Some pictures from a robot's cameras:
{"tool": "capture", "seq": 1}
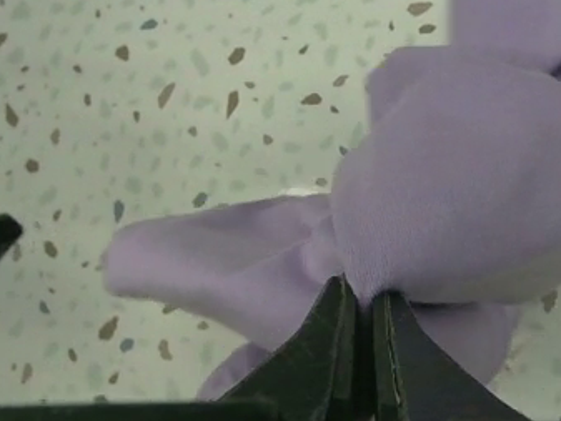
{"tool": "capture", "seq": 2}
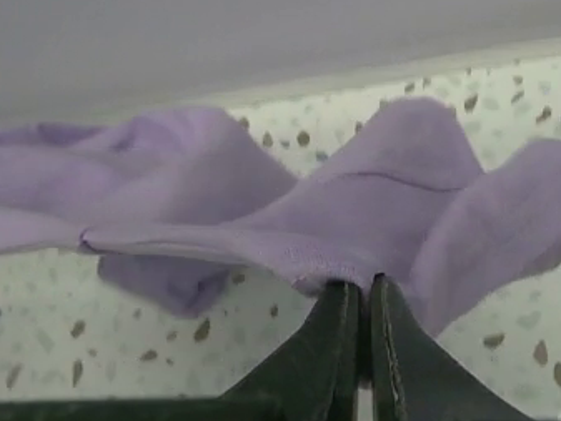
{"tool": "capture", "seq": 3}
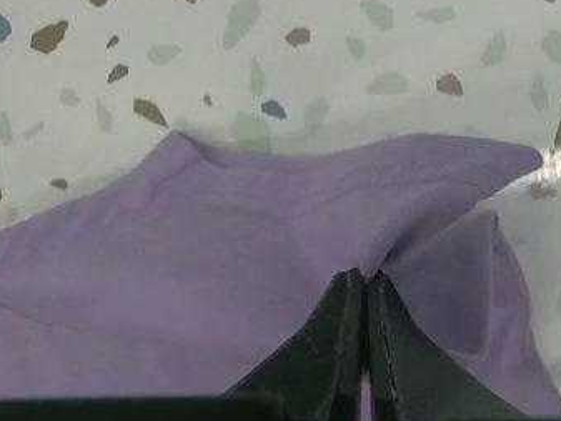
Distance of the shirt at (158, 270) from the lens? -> approximately 10.9 inches
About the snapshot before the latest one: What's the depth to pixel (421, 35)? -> approximately 26.1 inches
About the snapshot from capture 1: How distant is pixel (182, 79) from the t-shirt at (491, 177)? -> approximately 19.9 inches
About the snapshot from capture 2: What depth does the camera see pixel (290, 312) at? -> approximately 24.3 inches
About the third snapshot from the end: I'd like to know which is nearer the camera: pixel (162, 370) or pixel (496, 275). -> pixel (496, 275)
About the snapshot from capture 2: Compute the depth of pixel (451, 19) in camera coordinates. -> approximately 25.1 inches
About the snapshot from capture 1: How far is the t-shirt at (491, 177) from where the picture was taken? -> approximately 6.1 inches
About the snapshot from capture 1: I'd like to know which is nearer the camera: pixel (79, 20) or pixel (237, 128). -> pixel (237, 128)
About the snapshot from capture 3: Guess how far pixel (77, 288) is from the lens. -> approximately 11.4 inches
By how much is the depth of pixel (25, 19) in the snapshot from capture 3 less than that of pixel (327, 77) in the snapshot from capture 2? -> 16.2 inches
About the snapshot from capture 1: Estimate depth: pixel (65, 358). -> approximately 24.9 inches
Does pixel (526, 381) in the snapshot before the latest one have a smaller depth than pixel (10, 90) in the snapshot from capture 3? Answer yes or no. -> no
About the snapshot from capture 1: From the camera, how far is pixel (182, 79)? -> approximately 24.7 inches
